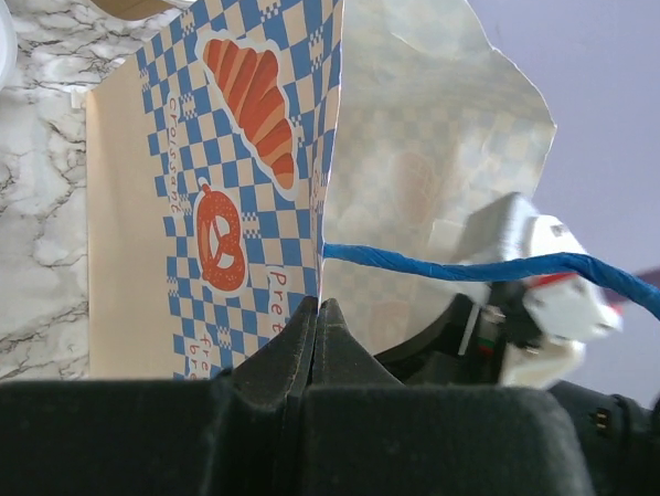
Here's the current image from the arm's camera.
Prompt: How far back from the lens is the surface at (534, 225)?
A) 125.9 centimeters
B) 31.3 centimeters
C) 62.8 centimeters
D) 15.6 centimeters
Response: D) 15.6 centimeters

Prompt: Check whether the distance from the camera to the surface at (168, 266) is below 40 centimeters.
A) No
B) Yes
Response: B) Yes

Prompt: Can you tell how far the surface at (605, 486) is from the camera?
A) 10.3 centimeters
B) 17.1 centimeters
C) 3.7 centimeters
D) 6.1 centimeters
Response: B) 17.1 centimeters

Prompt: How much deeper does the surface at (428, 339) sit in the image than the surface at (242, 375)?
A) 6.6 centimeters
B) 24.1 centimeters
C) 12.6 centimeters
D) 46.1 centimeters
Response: C) 12.6 centimeters

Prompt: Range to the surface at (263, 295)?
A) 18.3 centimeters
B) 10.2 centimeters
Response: A) 18.3 centimeters

